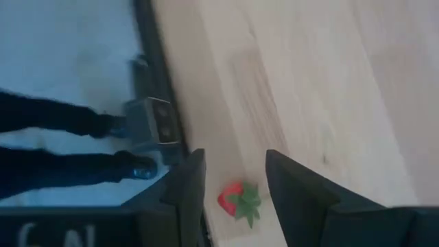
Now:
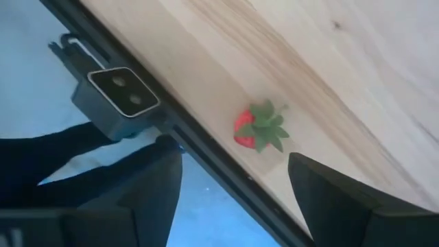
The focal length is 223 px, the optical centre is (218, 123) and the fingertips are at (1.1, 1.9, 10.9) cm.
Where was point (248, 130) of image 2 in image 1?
[234, 199]
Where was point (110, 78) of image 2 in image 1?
[158, 106]
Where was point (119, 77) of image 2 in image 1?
[163, 109]
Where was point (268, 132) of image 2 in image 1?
[248, 208]
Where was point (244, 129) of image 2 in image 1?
[231, 197]
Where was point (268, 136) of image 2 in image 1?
[247, 211]
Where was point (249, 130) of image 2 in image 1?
[234, 199]
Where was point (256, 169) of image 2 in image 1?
[220, 232]
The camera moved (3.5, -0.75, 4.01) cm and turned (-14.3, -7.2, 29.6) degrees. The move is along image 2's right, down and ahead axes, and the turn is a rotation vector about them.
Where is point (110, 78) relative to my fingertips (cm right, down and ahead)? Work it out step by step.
In image 1: (158, 106)
Lens distortion: small
Corrected for the turn = (158, 106) rotated by (14.3, 7.2, -29.6) degrees = (170, 77)
Shift in x = 170 - 110 = 60 px
Pixels from centre = 170 - 218 = -48 px
Depth = (focal length * move right - pixels from centre * move ahead) / shift = (223 * 3.5 - (-48) * 4.01) / 60 = (780.5 - (-192.48)) / 60 = 972.98 / 60 = 16.2 cm
Right of the camera = (x - centre x) * depth / focal length = (110 - 218) * 16.2 / 223 = -7.8 cm
Down from the camera = (y - centre y) * depth / focal length = (78 - 123) * 16.2 / 223 = -3.3 cm
Offset = (right, down, depth) - fingertips = (-7.8, -3.3, 16.2) - (1.1, 1.9, 10.9) = (-8.9, -5.2, 5.3) cm
Is that point where the fingertips would close? no
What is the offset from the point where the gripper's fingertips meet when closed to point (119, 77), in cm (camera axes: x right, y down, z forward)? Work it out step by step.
In image 1: (163, 109)
Lens distortion: small
Corrected for the turn = (163, 109) rotated by (14.3, 7.2, -29.6) degrees = (176, 77)
Shift in x = 176 - 119 = 57 px
Pixels from centre = 176 - 218 = -42 px
Depth = (focal length * move right - pixels from centre * move ahead) / shift = (223 * 3.5 - (-42) * 4.01) / 57 = (780.5 - (-168.42)) / 57 = 948.92 / 57 = 16.6 cm
Right of the camera ~ -7.5 cm
Down from the camera ~ -3.5 cm
Offset = (right, down, depth) - fingertips = (-7.5, -3.5, 16.6) - (1.1, 1.9, 10.9) = (-8.6, -5.4, 5.7) cm
Is that point where the fingertips would close? no
